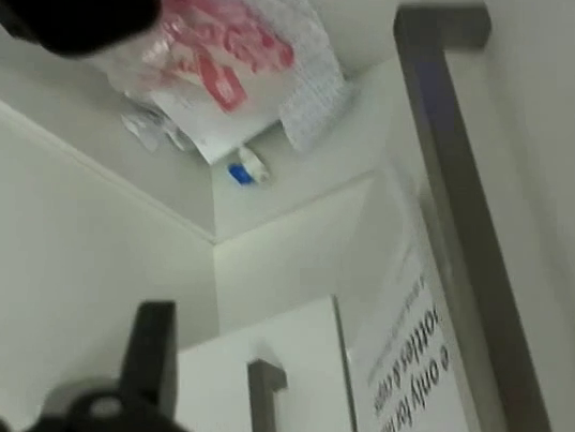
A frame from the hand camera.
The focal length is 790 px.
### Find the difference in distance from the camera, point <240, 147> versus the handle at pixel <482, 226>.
31.9 inches

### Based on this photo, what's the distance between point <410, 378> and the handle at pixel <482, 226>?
5.8 inches

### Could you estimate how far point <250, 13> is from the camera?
35.1 inches

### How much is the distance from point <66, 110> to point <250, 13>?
9.5 inches

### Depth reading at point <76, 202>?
34.4 inches

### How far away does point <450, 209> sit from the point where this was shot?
10.2 inches

